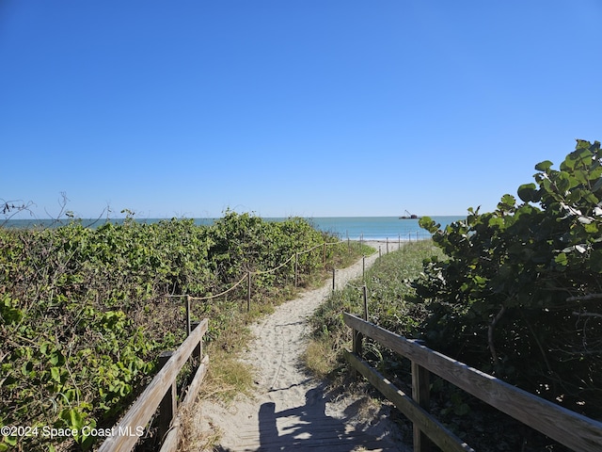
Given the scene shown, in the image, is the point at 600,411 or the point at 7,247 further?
the point at 7,247

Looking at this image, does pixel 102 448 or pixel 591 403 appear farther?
pixel 591 403

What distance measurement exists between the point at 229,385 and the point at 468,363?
10.6ft

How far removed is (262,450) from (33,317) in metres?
2.52

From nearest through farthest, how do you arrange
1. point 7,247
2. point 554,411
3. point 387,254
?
1. point 554,411
2. point 7,247
3. point 387,254

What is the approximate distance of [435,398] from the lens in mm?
4637

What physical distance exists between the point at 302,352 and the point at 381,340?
11.1 feet

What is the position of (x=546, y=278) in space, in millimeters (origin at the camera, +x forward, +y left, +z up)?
(2822, -1831, -389)

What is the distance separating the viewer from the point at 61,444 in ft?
9.39

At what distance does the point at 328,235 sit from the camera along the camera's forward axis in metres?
21.6

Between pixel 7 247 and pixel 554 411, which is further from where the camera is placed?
pixel 7 247

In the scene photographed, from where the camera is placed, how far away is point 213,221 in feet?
40.7

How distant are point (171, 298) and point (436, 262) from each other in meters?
4.33

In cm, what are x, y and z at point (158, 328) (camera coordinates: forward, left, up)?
(526, 198, -142)

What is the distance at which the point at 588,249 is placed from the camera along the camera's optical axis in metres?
2.62

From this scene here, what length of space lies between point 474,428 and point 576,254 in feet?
7.84

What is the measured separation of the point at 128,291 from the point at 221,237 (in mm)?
6512

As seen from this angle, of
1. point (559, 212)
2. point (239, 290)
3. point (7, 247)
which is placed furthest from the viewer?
point (239, 290)

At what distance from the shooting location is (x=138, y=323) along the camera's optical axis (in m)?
4.83

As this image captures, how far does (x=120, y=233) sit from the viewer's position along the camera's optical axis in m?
6.17

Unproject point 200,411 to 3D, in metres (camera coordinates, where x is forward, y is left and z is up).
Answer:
(4.50, 1.19, -2.21)

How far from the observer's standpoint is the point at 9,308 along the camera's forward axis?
255 centimetres

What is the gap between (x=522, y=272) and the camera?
289cm
